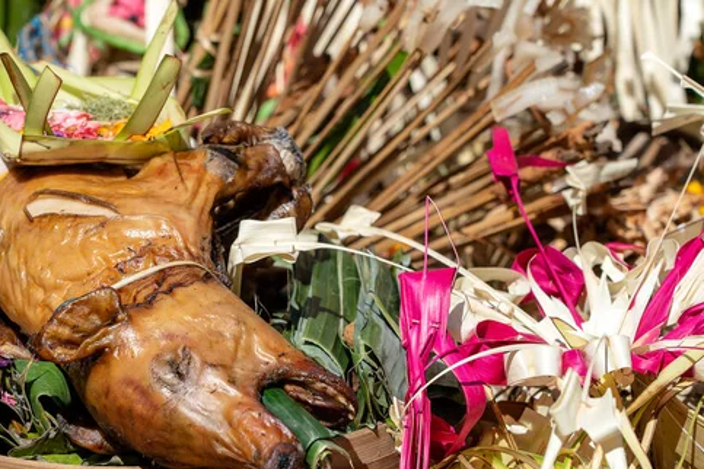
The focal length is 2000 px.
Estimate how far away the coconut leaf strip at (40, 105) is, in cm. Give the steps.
Edge pixels: (49, 66), (25, 136)
Actual span ≈ 5.3 cm
Span in the image = sqrt((49 - 25)^2 + (136 - 66)^2) = 74 px
Distance from the camera = focal length * actual span / span in the image = 2000 * 5.3 / 74 = 143.2 cm
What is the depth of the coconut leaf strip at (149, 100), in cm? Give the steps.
Edge pixels: (176, 56), (125, 140)
Actual span ≈ 7.2 cm
Span in the image = sqrt((176 - 125)^2 + (140 - 56)^2) = 98 px
Distance from the camera = focal length * actual span / span in the image = 2000 * 7.2 / 98 = 146.9 cm
